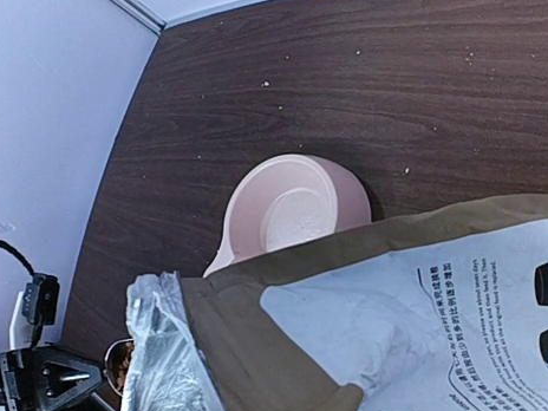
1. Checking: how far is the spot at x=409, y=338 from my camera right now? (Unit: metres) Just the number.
0.119
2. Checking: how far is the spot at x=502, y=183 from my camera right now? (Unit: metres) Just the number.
0.327
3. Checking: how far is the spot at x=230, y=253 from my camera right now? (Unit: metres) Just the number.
0.420
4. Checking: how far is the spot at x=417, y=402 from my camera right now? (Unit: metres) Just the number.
0.100
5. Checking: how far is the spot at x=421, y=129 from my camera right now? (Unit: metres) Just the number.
0.392
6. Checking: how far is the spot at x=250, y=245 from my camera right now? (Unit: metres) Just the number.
0.440
